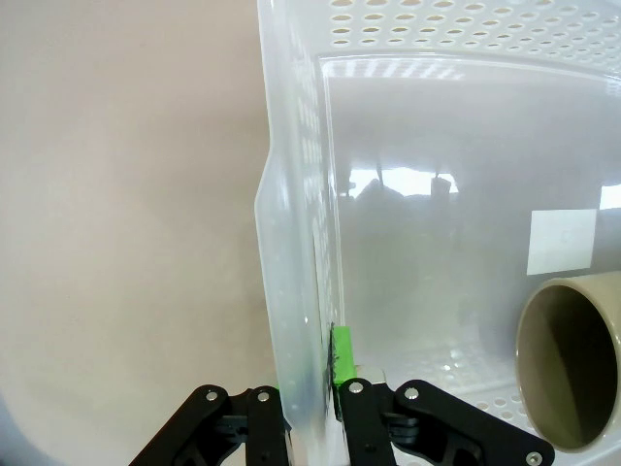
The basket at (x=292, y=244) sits 0.089 metres from the camera.
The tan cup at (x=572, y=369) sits 0.157 metres from the camera.
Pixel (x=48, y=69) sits 0.171 metres from the camera.
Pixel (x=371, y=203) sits 0.169 metres from the camera.
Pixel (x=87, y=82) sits 0.171 metres from the camera.
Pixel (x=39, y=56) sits 0.169 metres from the camera.
